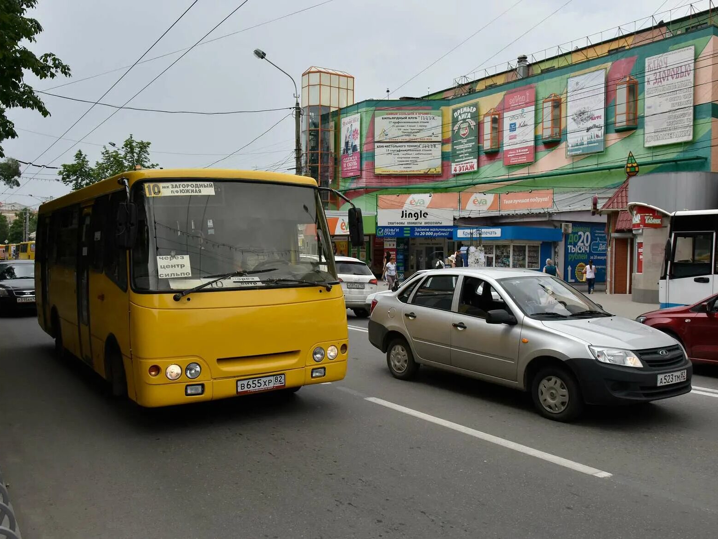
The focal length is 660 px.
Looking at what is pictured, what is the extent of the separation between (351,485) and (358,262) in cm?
1343

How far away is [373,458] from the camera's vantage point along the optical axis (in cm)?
572

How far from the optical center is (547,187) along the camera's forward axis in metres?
39.9

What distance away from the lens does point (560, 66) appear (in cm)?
4700

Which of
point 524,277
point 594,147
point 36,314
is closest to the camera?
point 524,277

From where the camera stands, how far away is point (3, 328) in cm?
1575

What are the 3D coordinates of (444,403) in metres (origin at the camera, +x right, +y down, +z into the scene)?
(1.01, 1.57, 7.81)

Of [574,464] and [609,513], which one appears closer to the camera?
[609,513]

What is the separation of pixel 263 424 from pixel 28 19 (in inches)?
340

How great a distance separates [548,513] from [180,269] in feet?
12.7

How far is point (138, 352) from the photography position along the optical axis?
6.11 m

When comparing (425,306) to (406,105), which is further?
(406,105)

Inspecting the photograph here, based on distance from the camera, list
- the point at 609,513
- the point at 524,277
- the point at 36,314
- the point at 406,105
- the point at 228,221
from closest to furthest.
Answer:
the point at 609,513
the point at 228,221
the point at 524,277
the point at 36,314
the point at 406,105

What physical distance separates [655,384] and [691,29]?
3763cm

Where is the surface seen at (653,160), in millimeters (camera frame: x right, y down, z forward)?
(14985, -5550, 34208)

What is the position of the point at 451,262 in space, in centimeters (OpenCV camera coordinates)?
(374, -30, 2700)

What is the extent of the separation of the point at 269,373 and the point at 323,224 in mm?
1771

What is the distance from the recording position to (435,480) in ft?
17.0

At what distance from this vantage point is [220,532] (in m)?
4.21

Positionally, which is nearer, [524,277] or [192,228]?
[192,228]

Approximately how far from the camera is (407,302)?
931cm

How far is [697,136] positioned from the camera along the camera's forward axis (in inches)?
1273

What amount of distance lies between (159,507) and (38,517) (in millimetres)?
816
